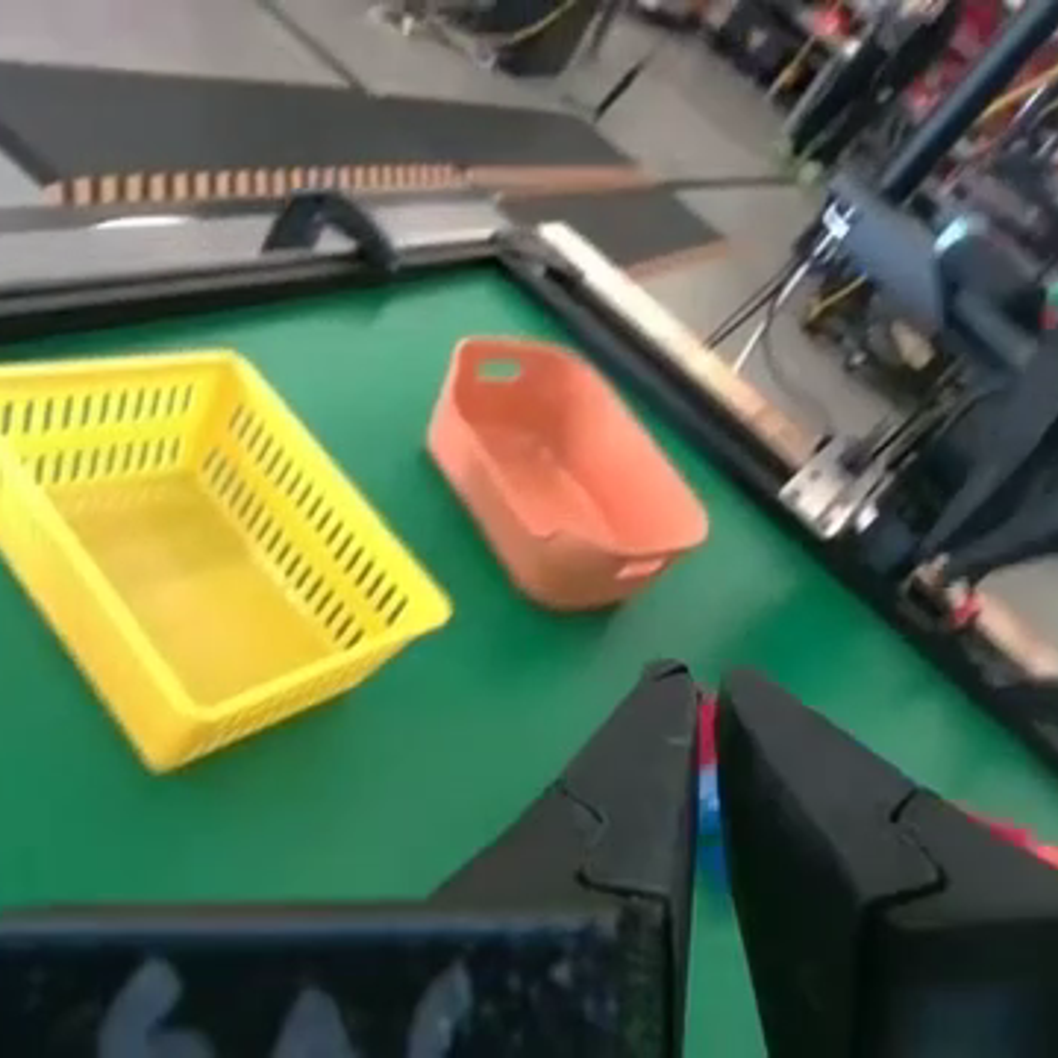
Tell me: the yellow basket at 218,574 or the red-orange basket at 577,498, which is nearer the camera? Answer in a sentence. Between the yellow basket at 218,574 and the red-orange basket at 577,498, the one closer to the camera is the yellow basket.
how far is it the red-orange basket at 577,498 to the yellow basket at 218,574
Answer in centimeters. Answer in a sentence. A straight line from the red-orange basket at 577,498 to the yellow basket at 218,574 would be 23.0 centimeters long.
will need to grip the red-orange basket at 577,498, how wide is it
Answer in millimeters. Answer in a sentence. Width-wise, the red-orange basket at 577,498 comes in at 166 millimeters.
